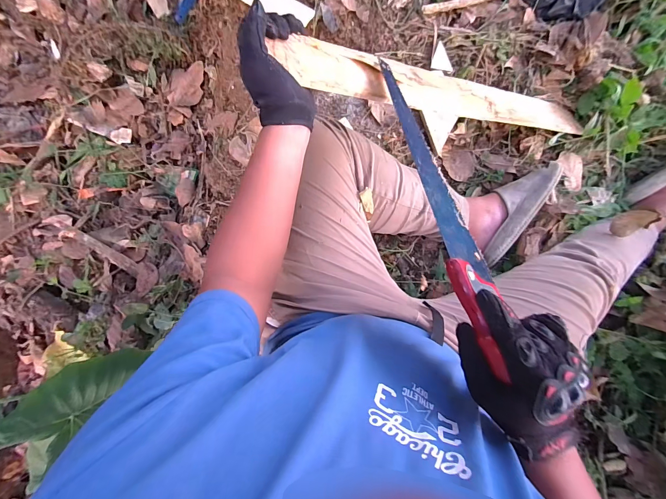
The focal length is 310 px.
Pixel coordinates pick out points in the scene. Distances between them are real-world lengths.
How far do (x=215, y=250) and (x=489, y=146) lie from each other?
0.66 meters

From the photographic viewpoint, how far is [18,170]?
0.91 m

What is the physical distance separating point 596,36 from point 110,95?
1.31 meters

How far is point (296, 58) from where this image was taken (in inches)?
15.71

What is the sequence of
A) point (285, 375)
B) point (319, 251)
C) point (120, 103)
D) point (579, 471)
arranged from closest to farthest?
point (285, 375)
point (579, 471)
point (319, 251)
point (120, 103)

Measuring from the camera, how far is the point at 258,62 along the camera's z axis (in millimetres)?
357

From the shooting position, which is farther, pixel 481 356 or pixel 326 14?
pixel 326 14

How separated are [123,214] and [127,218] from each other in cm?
2.2

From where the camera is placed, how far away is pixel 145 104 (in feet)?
3.02

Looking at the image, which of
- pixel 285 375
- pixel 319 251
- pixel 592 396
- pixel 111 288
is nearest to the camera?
pixel 285 375

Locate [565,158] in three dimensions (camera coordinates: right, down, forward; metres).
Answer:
(0.571, -0.225, 0.753)

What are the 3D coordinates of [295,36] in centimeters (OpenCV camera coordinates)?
(-5.2, -29.2, 42.0)

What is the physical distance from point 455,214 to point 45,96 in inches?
49.42

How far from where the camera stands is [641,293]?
689 millimetres

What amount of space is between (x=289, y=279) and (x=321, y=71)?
1.043ft

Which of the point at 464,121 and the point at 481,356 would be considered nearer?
the point at 481,356

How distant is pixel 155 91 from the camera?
91.4 cm

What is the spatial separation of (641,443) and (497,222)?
1.838 ft

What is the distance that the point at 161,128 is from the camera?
2.996 feet

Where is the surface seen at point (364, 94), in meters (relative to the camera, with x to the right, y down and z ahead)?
(0.046, -0.227, 0.450)

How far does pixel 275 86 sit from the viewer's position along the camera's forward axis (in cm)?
36.4

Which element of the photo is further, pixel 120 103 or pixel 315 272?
pixel 120 103

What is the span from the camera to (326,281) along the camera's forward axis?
515mm
